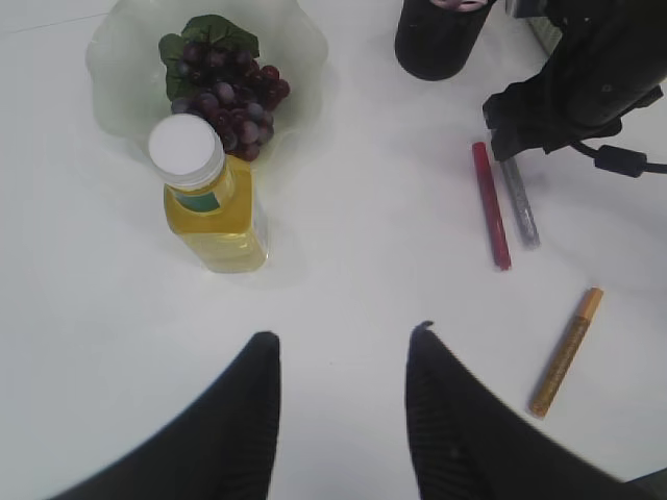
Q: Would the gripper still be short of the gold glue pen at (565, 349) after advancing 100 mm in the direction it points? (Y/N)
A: Y
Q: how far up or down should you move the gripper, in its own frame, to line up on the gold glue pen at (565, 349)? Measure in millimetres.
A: Down: 183 mm
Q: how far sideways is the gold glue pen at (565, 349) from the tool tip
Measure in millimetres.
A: Right: 198 mm
